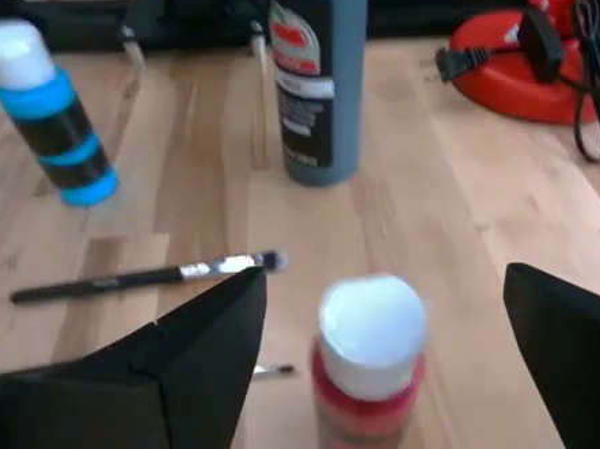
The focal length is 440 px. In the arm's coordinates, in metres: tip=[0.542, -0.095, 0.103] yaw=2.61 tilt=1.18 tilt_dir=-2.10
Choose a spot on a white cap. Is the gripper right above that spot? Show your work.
White cap: pixel (372, 311)
Going straight down, the gripper lands at: (393, 294)
Gap right in the image ≈ -0.006 m
Gap up in the image ≈ -0.006 m
Image right, in the arm's axes = (cos(yaw), sin(yaw)) = (cos(2.61), sin(2.61)) = (-0.862, 0.507)
Image up, in the arm's axes = (-sin(yaw), cos(yaw)) = (-0.507, -0.862)
Move = gap right × image right + gap up × image up = -0.006 × (-0.862, 0.507) + (-0.006) × (-0.507, -0.862) = (0.008, 0.002) m
Goal = tip + move = (0.542, -0.095) + (0.008, 0.002) = (0.550, -0.093) m
Length of the move = √(0.008² + 0.002²) = 0.008 m
Lined up (within 0.02 m)? 0.008 < 0.02, so yes
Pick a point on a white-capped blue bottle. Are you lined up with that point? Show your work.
White-capped blue bottle: pixel (34, 90)
Going straight down, the gripper lands at: (393, 294)
Gap right in the image ≈ -0.167 m
Gap up in the image ≈ 0.127 m
Image right, in the arm's axes = (cos(yaw), sin(yaw)) = (cos(2.61), sin(2.61)) = (-0.862, 0.507)
Image up, in the arm's axes = (-sin(yaw), cos(yaw)) = (-0.507, -0.862)
Move = gap right × image right + gap up × image up = -0.167 × (-0.862, 0.507) + 0.127 × (-0.507, -0.862) = (0.080, -0.194) m
Goal = tip + move = (0.542, -0.095) + (0.080, -0.194) = (0.622, -0.289) m
Length of the move = √(0.080² + (-0.194)²) = 0.210 m
Lined up (within 0.02 m)? 0.210 ≥ 0.02, so no
